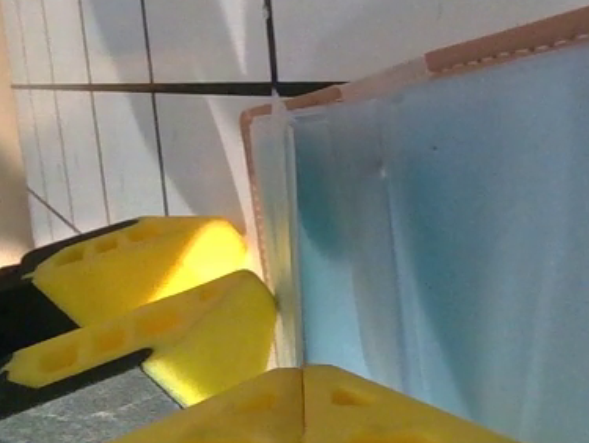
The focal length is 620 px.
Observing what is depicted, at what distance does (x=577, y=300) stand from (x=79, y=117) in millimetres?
333

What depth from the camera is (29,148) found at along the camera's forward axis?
556 millimetres

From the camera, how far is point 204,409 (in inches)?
3.07

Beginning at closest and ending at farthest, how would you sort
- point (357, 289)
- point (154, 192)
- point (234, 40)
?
point (357, 289)
point (234, 40)
point (154, 192)

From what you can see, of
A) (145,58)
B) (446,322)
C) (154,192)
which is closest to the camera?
(446,322)

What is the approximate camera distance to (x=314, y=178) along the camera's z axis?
5.61 inches

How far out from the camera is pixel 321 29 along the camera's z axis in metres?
0.14

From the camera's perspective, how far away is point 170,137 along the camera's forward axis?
24.4 centimetres

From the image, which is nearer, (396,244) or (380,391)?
(380,391)

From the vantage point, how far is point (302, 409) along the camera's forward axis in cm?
7.7

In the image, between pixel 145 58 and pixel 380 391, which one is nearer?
pixel 380 391

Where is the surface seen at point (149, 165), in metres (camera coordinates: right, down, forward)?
(-0.064, -0.025, 0.271)

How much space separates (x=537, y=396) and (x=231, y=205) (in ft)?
0.41

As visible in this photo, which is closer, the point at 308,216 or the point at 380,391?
the point at 380,391

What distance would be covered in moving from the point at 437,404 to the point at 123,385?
0.07m

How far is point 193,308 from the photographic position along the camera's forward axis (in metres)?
0.15

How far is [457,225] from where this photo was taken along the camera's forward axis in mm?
109

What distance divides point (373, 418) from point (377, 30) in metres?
0.08

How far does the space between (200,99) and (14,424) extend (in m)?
0.12

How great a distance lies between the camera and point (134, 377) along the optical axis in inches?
5.21

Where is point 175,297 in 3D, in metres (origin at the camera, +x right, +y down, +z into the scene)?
(-0.030, 0.019, 0.156)

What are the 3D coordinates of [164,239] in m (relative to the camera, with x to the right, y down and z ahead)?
(-0.040, 0.005, 0.190)
